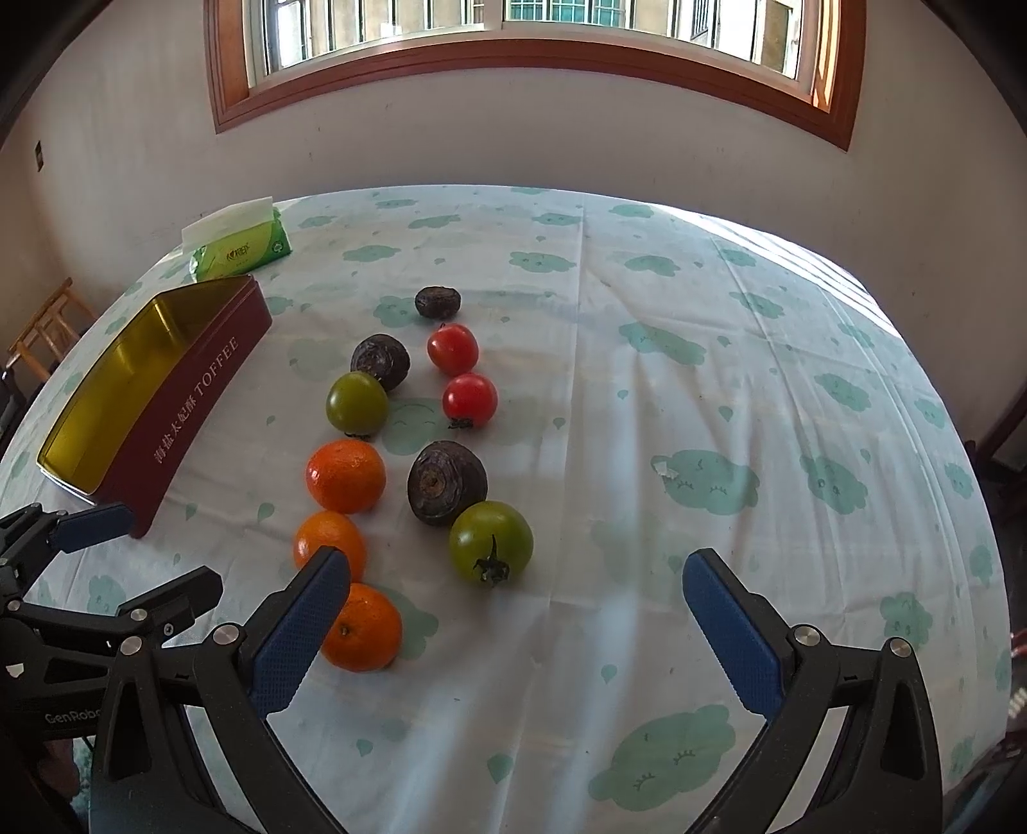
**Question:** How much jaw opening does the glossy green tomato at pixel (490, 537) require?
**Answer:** 3.5 cm.

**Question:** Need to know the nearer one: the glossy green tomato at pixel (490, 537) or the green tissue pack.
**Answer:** The glossy green tomato.

